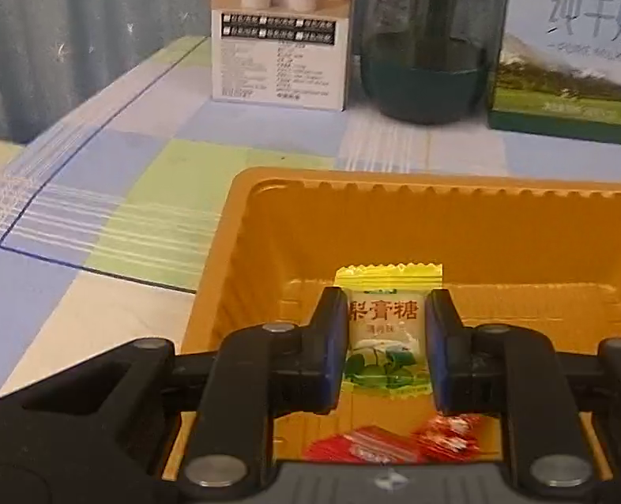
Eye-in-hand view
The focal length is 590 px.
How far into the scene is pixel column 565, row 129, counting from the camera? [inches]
The depth is 20.2 in.
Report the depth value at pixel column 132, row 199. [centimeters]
Looks like 43.2 cm.
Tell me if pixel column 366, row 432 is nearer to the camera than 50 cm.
yes
